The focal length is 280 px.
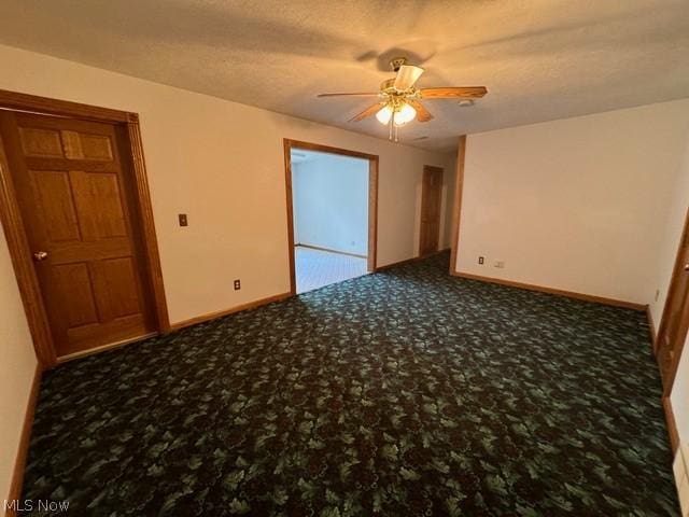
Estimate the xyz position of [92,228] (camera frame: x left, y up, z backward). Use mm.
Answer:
(2107, 247, -2309)

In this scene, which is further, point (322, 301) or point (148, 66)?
point (322, 301)

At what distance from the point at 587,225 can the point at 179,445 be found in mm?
4617

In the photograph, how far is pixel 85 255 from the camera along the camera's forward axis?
2307 mm

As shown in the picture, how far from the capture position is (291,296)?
3.71 m

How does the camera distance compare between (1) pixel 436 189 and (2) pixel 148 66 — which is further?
(1) pixel 436 189

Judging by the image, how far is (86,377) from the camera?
2.07 m

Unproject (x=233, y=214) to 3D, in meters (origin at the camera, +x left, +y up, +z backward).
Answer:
(1.22, 0.48, -3.04)

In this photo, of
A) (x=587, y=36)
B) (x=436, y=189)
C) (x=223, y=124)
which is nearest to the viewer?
(x=587, y=36)

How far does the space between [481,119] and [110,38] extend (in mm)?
3608

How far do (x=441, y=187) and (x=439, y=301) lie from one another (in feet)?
11.6

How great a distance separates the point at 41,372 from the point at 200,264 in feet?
4.52

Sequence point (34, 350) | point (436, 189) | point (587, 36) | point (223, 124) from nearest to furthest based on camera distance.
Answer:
point (587, 36) → point (34, 350) → point (223, 124) → point (436, 189)

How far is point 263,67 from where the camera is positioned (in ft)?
6.96

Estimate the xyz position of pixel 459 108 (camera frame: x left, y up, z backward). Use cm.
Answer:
(-125, 163, -301)

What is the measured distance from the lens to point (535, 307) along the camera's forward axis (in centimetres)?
334

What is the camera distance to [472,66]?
2.05 meters

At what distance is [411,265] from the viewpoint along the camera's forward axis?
17.7 feet

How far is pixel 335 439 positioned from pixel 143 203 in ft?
8.05

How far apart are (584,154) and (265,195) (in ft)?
12.8

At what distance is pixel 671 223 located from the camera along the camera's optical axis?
2.85 m

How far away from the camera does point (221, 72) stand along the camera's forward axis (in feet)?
7.27

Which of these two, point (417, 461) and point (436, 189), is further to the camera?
point (436, 189)
